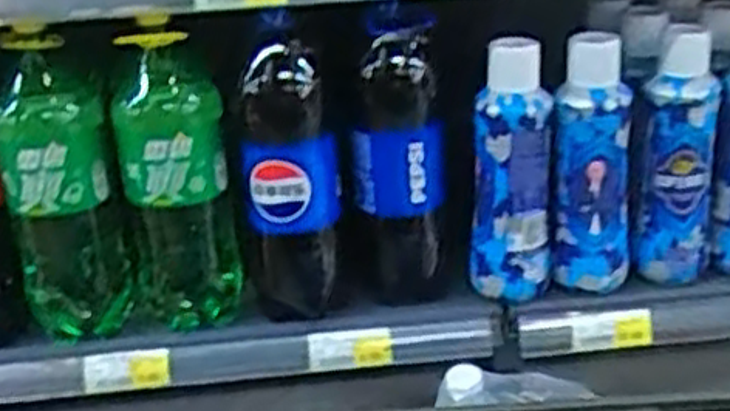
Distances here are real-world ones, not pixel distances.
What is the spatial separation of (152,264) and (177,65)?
220mm

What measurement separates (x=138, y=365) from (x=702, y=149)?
2.099 ft

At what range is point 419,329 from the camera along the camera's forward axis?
3.580 feet

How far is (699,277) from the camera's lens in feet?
3.76

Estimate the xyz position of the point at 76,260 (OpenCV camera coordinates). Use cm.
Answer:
(-29.4, 5.6, 106.0)

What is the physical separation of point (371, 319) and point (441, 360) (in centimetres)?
8.7

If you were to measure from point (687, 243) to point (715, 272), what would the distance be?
5.2cm

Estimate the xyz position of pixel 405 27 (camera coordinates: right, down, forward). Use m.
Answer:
(0.042, -0.182, 1.045)

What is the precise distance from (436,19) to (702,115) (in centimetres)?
30.3

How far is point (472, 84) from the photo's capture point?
1073 millimetres

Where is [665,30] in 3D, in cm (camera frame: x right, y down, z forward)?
(33.1, -19.3, 111.8)

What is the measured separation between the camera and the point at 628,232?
114.1 centimetres

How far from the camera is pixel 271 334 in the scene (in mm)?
1097

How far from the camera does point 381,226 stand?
1103 mm

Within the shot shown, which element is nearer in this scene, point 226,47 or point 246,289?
point 226,47

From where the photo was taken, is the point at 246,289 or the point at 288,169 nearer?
the point at 288,169

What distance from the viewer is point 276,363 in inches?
43.05

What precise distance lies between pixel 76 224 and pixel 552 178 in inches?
19.61

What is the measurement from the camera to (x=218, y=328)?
3.619 ft

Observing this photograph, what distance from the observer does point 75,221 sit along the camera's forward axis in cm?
104.5

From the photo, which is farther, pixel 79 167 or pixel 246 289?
pixel 246 289
